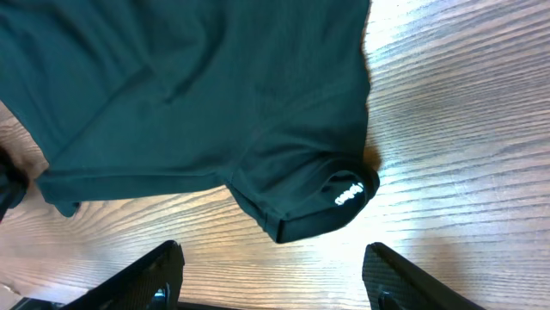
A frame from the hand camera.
Does reaching the fabric at (174, 96) mean moving the hand left or right?

Left

50 centimetres forward along the gripper axis — would that still leave it short of the fabric at (174, 96)?

No

Give me the side offset to the small white logo at (356, 189), measured from the fingertips. Round it. Write numbers in words.

Seven centimetres to the right

Would the hand remain short of the small white logo at (356, 189) following a 10 centimetres forward move along its axis?

Yes

